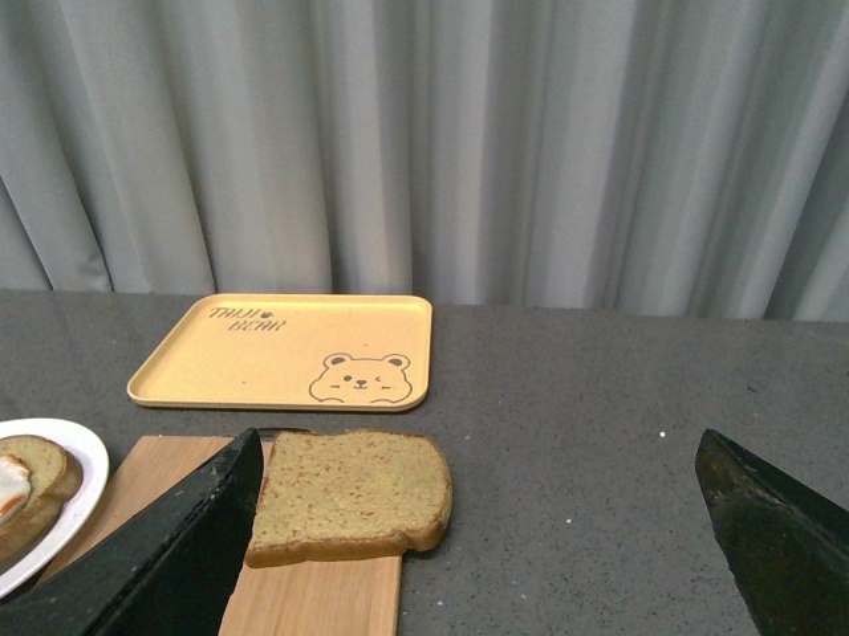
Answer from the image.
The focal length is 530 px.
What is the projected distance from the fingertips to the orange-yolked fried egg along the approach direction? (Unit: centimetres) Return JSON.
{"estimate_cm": 18.6}

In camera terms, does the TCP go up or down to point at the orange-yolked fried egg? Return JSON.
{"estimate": "down"}

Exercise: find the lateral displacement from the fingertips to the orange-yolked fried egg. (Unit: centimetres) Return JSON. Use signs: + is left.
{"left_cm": 29.7}

